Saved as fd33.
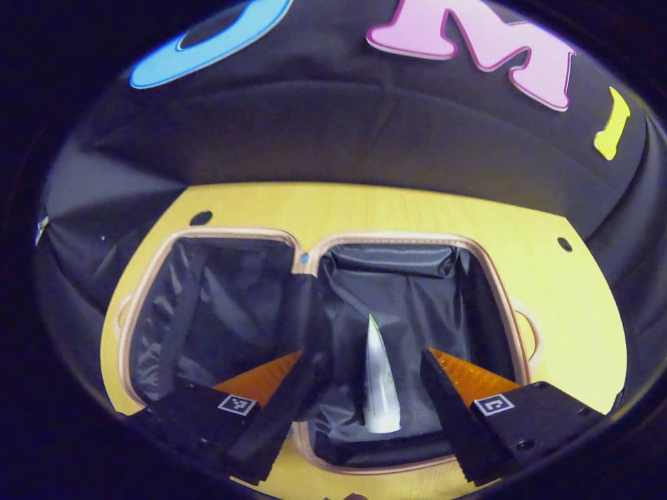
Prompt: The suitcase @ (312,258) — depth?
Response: 0.254 meters

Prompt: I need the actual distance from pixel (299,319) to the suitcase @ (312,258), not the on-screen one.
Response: 0.083 meters

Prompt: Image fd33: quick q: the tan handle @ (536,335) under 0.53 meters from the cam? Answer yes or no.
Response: Yes

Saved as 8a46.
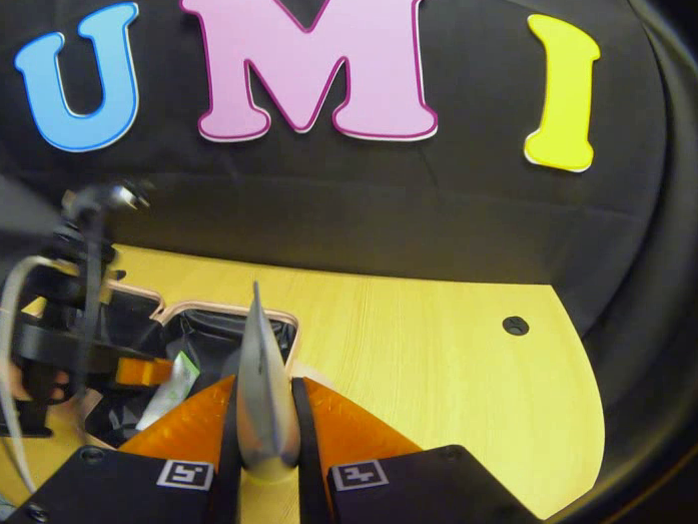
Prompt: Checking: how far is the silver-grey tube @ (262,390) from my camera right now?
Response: 0.094 meters

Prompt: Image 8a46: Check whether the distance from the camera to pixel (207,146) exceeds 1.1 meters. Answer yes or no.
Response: No

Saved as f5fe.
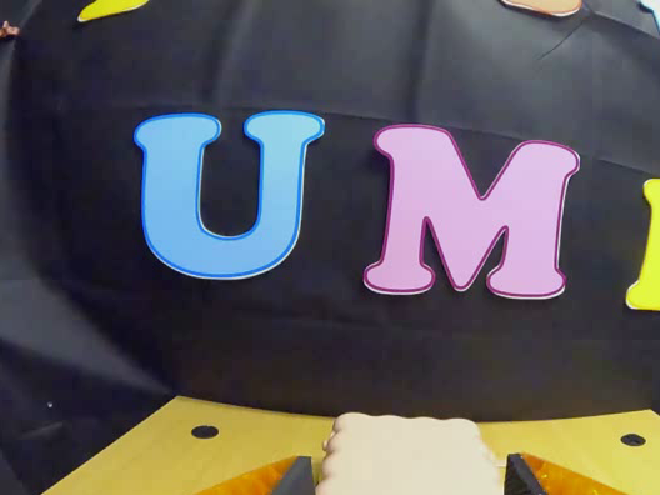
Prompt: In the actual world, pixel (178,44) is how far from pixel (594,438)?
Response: 1.206 meters

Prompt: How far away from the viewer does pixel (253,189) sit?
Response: 0.662 meters

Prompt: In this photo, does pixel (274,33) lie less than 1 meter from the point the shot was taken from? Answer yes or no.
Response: Yes

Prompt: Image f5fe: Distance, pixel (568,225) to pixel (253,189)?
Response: 0.549 meters

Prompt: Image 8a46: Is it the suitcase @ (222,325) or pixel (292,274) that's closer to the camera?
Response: The suitcase @ (222,325)

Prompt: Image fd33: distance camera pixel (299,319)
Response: 0.202 meters

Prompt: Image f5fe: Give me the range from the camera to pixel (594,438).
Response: 0.546 meters

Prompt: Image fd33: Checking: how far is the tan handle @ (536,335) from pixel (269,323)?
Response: 0.390 meters

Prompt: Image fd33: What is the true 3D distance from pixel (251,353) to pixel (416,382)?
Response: 0.181 meters

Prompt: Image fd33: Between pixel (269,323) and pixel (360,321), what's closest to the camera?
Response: Pixel (269,323)

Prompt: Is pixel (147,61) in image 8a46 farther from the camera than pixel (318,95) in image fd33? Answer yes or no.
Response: Yes

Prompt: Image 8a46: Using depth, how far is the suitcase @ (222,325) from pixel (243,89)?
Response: 0.423 meters

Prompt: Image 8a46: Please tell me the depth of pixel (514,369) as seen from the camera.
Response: 0.467 meters

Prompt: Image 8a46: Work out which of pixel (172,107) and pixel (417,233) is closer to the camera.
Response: Pixel (172,107)

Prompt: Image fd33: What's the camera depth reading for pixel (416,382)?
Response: 0.193 meters

